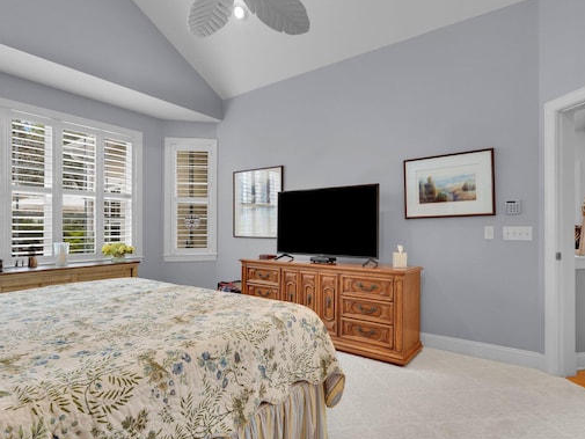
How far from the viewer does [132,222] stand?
15.1ft

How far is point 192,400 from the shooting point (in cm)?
107

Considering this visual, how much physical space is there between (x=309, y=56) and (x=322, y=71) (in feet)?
0.72

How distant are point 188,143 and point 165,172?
1.78 feet

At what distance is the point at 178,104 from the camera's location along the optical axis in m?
4.39

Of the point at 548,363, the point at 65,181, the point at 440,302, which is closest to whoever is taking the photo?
the point at 548,363

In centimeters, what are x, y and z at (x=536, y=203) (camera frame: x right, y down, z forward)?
(205, -13, 270)

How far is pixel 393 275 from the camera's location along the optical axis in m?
2.83

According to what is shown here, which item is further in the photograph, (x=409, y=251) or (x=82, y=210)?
(x=82, y=210)

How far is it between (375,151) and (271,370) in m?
2.76

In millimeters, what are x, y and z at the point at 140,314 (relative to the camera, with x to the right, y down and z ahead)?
(-693, 437, 1549)

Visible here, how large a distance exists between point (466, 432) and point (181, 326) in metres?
1.71

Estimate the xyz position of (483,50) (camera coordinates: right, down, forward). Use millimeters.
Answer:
(1732, -1527, 2969)

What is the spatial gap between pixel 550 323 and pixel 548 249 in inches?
23.3

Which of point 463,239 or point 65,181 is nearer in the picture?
point 463,239

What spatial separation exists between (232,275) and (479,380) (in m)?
3.27

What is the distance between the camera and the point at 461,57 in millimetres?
3083

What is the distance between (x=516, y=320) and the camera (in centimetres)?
277

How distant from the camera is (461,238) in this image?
3.05m

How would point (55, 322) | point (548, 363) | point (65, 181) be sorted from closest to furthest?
point (55, 322)
point (548, 363)
point (65, 181)

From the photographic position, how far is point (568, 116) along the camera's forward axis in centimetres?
256

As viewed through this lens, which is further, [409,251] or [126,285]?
[409,251]

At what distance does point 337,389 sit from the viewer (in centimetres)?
166
